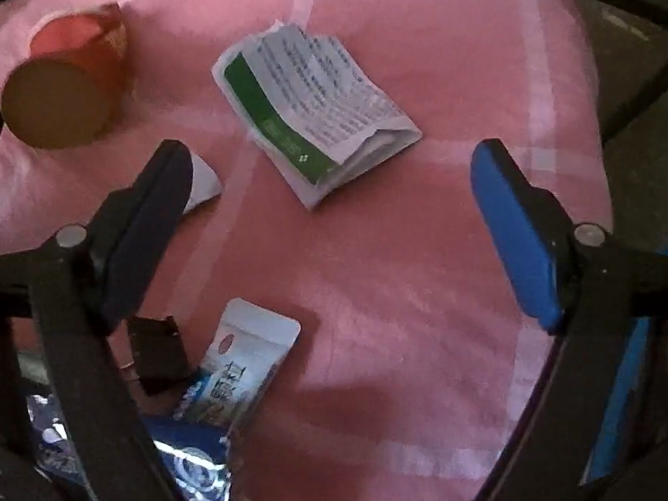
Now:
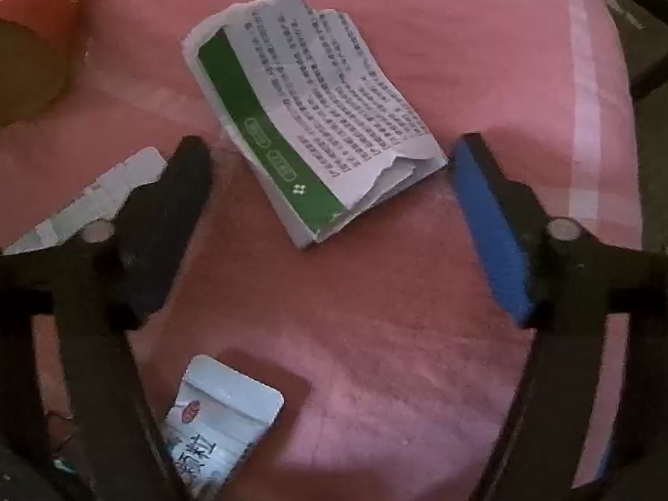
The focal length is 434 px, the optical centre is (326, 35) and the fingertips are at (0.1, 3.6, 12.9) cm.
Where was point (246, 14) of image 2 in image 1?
[257, 41]
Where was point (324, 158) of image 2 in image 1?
[322, 137]
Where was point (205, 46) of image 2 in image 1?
[228, 68]
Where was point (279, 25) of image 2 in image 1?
[283, 48]
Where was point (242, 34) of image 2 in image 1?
[255, 57]
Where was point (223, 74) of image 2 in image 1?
[244, 90]
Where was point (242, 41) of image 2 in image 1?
[256, 62]
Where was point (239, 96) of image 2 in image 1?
[258, 104]
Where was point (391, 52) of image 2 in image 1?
[374, 62]
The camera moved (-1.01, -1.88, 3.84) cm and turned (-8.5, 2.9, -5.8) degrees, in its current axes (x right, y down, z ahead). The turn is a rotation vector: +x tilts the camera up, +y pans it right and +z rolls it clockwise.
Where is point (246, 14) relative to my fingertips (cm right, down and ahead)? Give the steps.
In image 1: (257, 41)
Lens distortion: small
With the camera's turn undone = (257, 41) rotated by (8.5, -2.9, 5.8) degrees = (236, -32)
Parallax in y = -32 - 14 = -46 px
Pixels from centre = -32 - 35 = -67 px
Depth = (focal length * move down - pixels from centre * move ahead) / parallax = (434 * (-1.88) - (-67) * 3.84) / (-46) = (-815.92 - (-257.28)) / (-46) = -558.64 / (-46) = 12.1 cm
Right of the camera = (x - centre x) * depth / focal length = (246 - 326) * 12.1 / 434 = -2.2 cm
Down from the camera = (y - centre y) * depth / focal length = (14 - 35) * 12.1 / 434 = -0.6 cm
Offset = (right, down, depth) - fingertips = (-2.2, -0.6, 12.1) - (0.1, 3.6, 12.9) = (-2.3, -4.2, -0.8) cm
If I closed now, would that point be between the fingertips? no
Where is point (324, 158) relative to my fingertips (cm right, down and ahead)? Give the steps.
In image 1: (322, 137)
Lens distortion: small
With the camera's turn undone = (322, 137) rotated by (8.5, -2.9, 5.8) degrees = (293, 69)
Parallax in y = 69 - 158 = -89 px
Pixels from centre = 69 - 35 = 34 px
Depth = (focal length * move down - pixels from centre * move ahead) / parallax = (434 * (-1.88) - 34 * 3.84) / (-89) = (-815.92 - 130.56) / (-89) = -946.48 / (-89) = 10.6 cm
Right of the camera = (x - centre x) * depth / focal length = (324 - 326) * 10.6 / 434 = 0.0 cm
Down from the camera = (y - centre y) * depth / focal length = (158 - 35) * 10.6 / 434 = 3.0 cm
Offset = (right, down, depth) - fingertips = (0.0, 3.0, 10.6) - (0.1, 3.6, 12.9) = (-0.1, -0.6, -2.3) cm
If I closed now, would that point be between the fingertips? maybe
